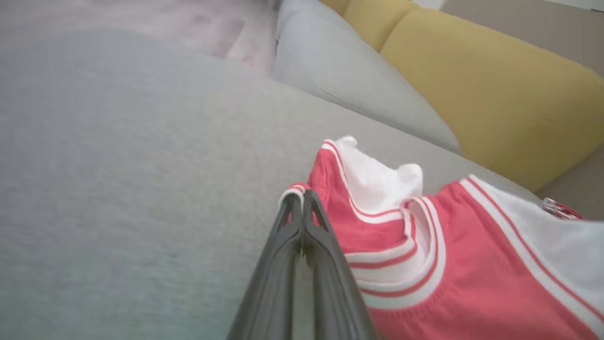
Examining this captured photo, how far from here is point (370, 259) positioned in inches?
5.26

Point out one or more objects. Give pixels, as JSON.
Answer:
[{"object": "jersey", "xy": [425, 283]}]

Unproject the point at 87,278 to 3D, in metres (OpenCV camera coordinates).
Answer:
(-0.103, 0.047, 0.105)

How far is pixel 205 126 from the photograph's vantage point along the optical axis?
0.207 metres

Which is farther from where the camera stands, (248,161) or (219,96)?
(219,96)

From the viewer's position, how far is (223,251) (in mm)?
140

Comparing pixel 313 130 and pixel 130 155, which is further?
pixel 313 130

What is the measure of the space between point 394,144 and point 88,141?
0.360 meters

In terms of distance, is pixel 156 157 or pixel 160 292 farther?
pixel 156 157

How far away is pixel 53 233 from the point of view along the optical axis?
110 mm

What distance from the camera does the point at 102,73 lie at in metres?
0.205

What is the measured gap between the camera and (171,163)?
16.5 cm

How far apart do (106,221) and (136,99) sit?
0.125 m

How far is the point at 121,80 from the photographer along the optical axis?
0.681 feet

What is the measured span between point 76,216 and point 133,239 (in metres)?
0.032

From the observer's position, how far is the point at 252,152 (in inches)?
8.20

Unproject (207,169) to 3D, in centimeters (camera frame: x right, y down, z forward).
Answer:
(-7.2, -0.8, 17.5)

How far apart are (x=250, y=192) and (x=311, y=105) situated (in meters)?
0.212
